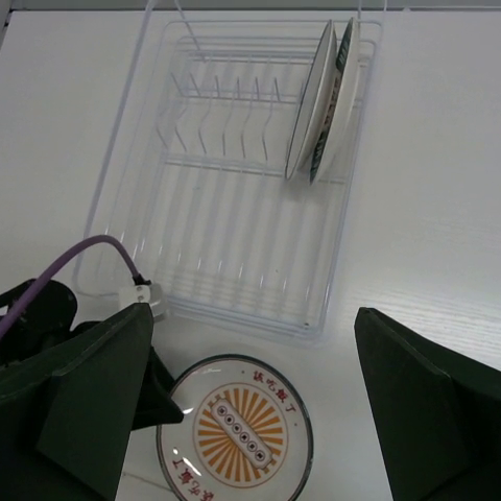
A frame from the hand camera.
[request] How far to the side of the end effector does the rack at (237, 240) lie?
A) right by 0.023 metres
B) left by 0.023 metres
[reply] B
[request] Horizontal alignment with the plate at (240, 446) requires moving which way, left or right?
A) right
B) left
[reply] B
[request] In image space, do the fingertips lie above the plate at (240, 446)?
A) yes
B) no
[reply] A
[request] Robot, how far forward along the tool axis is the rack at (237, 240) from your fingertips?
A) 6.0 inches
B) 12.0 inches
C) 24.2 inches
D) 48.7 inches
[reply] B
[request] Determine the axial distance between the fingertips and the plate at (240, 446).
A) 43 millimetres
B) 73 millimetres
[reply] B
